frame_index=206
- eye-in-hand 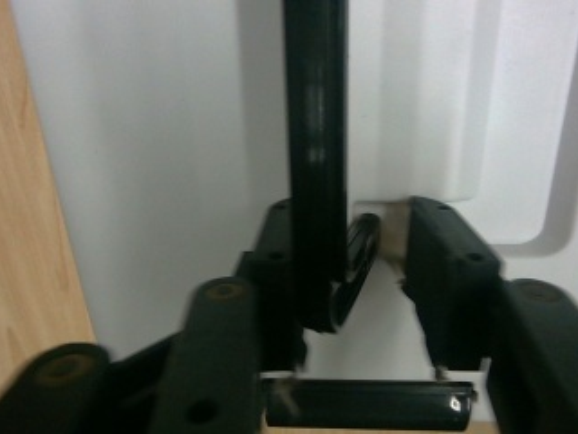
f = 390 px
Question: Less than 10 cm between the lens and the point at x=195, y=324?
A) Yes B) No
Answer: A)

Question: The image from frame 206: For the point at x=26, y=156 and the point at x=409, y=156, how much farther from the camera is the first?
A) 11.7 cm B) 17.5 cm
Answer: B)

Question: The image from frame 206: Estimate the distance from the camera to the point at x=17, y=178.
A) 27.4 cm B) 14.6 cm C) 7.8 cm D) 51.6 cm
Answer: A)

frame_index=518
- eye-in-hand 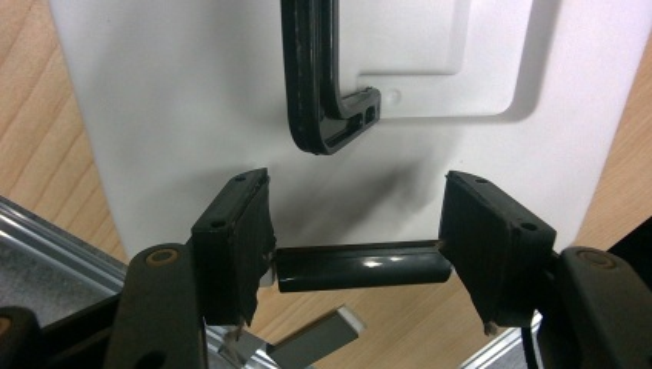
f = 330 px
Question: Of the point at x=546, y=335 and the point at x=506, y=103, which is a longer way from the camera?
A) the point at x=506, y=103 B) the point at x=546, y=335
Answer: A)

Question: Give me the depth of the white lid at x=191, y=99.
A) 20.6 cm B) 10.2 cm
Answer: B)

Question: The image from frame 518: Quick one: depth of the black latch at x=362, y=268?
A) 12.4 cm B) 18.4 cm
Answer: A)

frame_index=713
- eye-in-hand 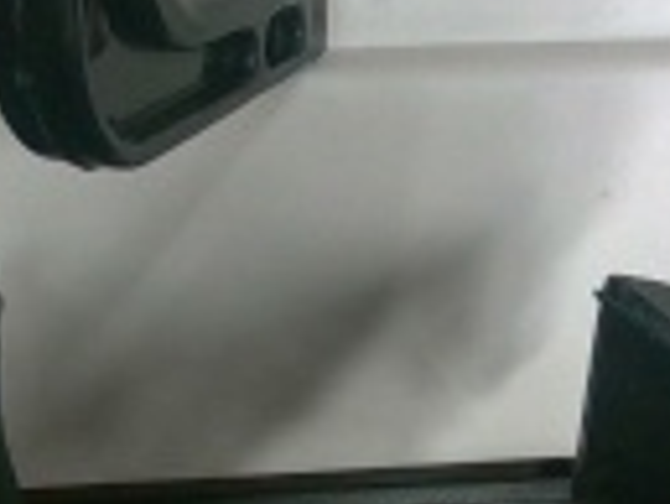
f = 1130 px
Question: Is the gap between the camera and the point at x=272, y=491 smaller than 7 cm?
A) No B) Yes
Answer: A)

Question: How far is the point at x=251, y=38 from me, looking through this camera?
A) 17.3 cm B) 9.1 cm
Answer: B)

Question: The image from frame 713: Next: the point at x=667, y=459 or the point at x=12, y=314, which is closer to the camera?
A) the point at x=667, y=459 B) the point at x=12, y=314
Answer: A)

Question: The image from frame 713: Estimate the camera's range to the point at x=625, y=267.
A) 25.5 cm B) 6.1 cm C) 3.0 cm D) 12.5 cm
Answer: D)

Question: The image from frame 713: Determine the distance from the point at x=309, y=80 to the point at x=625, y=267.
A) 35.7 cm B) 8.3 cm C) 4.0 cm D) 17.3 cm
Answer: C)

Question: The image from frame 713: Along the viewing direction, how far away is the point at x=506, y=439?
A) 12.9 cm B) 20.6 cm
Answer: A)

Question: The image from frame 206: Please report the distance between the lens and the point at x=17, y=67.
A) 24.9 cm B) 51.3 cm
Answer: A)

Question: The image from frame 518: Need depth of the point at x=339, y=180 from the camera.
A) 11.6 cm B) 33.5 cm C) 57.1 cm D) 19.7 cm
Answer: A)

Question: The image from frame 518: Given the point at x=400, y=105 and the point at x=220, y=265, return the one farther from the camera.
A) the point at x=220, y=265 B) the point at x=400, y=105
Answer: B)

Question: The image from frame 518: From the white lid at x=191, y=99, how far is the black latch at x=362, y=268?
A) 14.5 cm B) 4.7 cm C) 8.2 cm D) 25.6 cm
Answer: C)

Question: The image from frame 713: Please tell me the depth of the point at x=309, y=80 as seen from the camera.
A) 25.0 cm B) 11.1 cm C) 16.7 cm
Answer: B)

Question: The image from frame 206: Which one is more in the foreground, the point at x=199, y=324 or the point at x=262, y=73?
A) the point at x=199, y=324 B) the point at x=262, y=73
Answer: A)

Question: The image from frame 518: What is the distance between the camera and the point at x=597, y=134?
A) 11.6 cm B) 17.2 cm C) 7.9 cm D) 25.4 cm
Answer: A)

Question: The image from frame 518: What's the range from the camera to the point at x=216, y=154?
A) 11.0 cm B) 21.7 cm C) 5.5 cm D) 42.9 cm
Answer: A)

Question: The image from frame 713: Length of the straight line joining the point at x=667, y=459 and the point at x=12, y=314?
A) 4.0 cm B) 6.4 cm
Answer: B)

